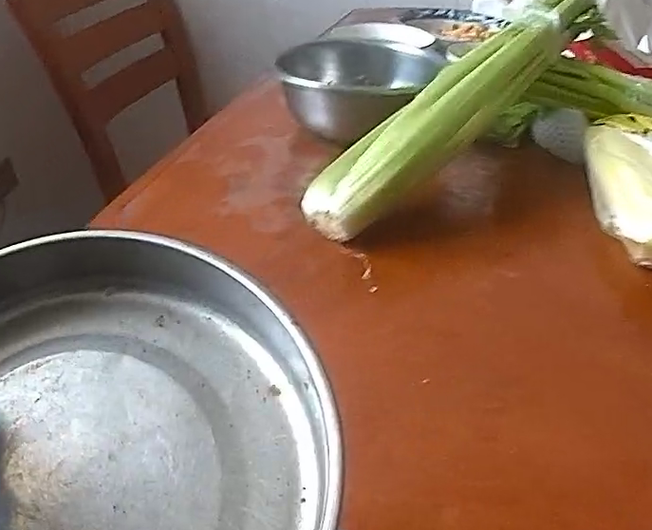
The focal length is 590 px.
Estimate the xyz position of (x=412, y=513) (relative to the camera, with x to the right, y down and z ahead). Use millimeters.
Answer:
(39, 100, 226)

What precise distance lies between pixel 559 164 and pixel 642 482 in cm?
32.6

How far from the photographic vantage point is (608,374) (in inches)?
11.65

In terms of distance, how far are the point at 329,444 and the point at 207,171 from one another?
381mm

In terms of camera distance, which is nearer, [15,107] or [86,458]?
[86,458]

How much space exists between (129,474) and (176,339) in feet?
0.124

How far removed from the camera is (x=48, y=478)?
5.00 inches

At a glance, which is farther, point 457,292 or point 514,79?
point 514,79

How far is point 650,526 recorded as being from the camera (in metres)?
0.220

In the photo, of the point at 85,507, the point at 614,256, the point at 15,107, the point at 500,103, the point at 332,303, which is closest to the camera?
the point at 85,507

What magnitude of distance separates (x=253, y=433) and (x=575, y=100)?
1.548 ft

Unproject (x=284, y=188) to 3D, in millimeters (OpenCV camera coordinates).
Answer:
(-30, -58, 441)

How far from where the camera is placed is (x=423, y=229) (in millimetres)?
398

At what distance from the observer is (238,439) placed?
13.4cm

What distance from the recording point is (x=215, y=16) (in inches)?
46.36

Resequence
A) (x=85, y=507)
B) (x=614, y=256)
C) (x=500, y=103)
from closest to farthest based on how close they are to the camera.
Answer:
(x=85, y=507), (x=614, y=256), (x=500, y=103)

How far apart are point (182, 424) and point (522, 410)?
193 mm

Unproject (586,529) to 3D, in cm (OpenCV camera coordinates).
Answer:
(12.0, 10.5, 22.0)

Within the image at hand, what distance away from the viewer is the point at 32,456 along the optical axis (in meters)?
0.130

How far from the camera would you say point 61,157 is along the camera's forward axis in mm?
1278

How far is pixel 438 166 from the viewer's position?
1.290ft

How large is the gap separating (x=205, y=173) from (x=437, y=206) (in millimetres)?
184

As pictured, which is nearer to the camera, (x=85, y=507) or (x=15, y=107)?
(x=85, y=507)
